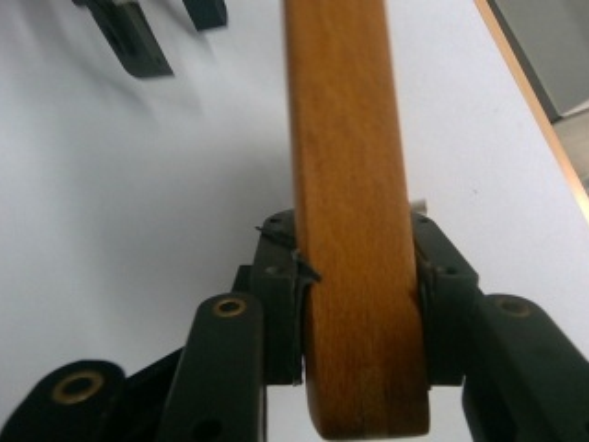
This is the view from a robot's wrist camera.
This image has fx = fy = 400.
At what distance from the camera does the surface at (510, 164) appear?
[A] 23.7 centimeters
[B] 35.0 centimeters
[B] 35.0 centimeters
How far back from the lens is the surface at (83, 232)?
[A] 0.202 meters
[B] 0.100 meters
[A] 0.202 meters
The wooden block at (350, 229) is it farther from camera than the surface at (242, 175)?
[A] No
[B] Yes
[A] No
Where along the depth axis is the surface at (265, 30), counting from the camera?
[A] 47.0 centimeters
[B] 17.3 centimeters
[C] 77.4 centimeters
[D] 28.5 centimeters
[D] 28.5 centimeters
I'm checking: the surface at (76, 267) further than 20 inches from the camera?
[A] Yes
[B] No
[B] No
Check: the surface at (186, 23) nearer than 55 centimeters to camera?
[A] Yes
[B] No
[A] Yes
